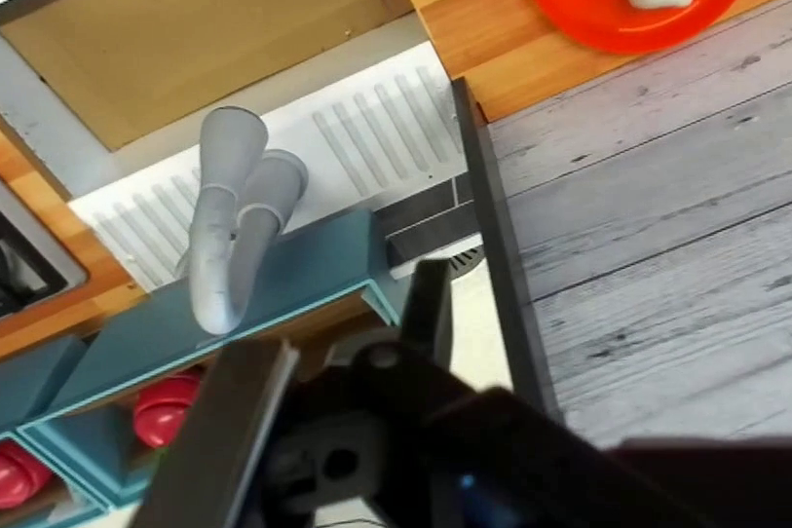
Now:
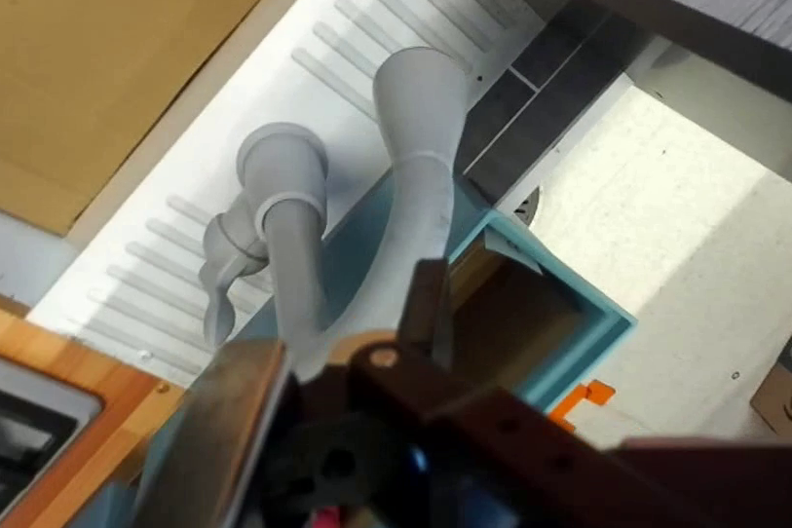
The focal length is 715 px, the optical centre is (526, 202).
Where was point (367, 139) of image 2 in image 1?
[338, 183]
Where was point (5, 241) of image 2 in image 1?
[75, 142]
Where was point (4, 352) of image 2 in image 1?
[43, 218]
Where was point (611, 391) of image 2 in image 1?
hidden
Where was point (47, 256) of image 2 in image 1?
[96, 163]
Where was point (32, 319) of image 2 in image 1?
[71, 205]
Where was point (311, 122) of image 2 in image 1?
[306, 160]
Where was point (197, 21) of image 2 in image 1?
[266, 55]
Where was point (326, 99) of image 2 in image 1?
[323, 150]
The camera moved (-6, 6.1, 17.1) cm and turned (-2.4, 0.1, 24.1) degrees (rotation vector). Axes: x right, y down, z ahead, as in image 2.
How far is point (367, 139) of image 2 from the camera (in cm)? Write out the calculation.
In image 1: (338, 183)
Lens distortion: small
Without the rotation = (338, 183) rotated by (2.4, -0.1, -24.1) degrees = (339, 233)
Shift in y = 233 − 139 = 94 px
Pixels from centre = 233 − 202 = 31 px
Depth = (focal length × move down − pixels from centre × move ahead) ÷ shift = (715 × 6.1 − 31 × 17.1) ÷ 94 = (4361.5 − 530.1) ÷ 94 = 3831.4 ÷ 94 = 40.8 cm
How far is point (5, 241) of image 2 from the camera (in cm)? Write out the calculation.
In image 1: (75, 142)
Lens distortion: small
Without the rotation = (75, 142) rotated by (2.4, -0.1, -24.1) degrees = (82, 303)
Shift in x = 82 − 5 = 77 px
Pixels from centre = 82 − 526 = -444 px
Depth = (focal length × move right − pixels from centre × move ahead) ÷ shift = (715 × (-6) − (-444) × 17.1) ÷ 77 = (-4290 − (-7592.4)) ÷ 77 = 3302.4 ÷ 77 = 42.9 cm
